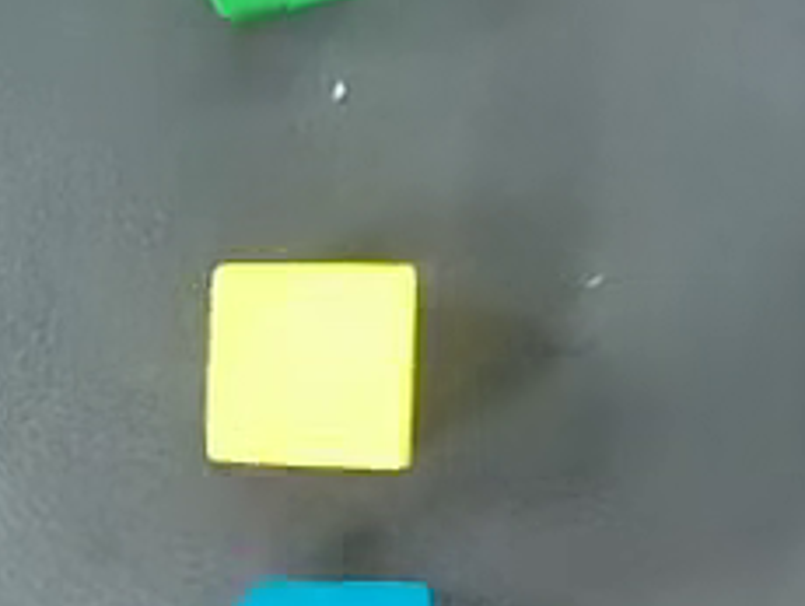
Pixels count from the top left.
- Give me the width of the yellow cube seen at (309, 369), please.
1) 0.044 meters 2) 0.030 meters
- 2
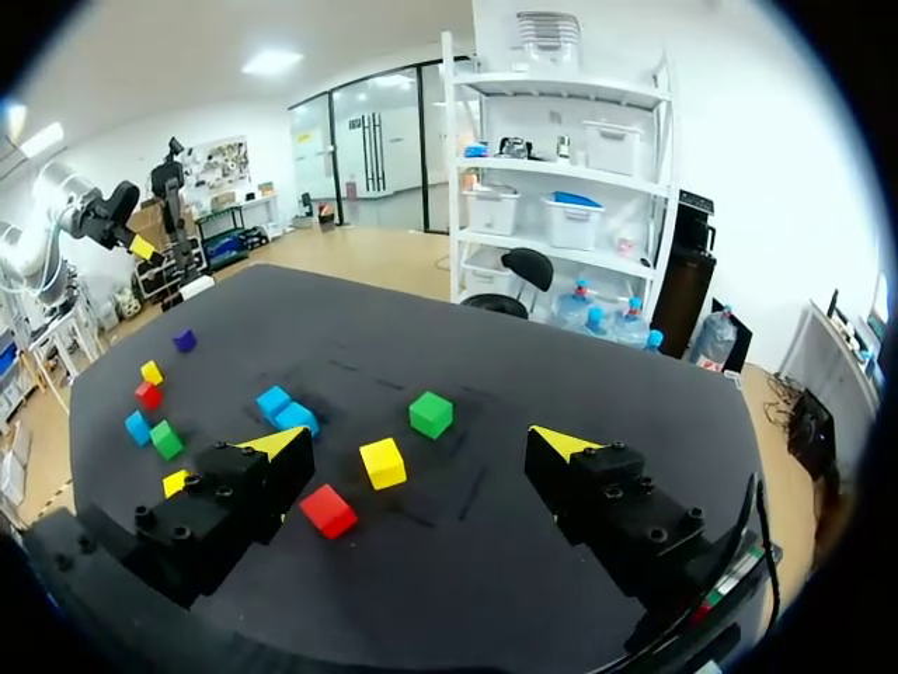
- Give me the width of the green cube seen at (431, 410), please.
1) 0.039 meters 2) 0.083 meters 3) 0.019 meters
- 1
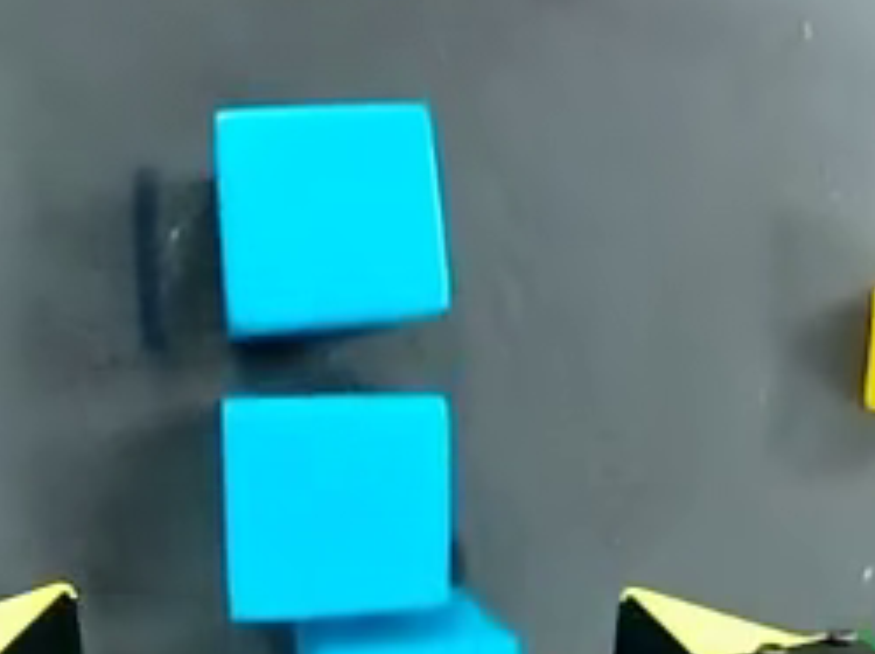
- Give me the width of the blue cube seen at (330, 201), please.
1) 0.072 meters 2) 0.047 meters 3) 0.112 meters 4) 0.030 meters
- 4
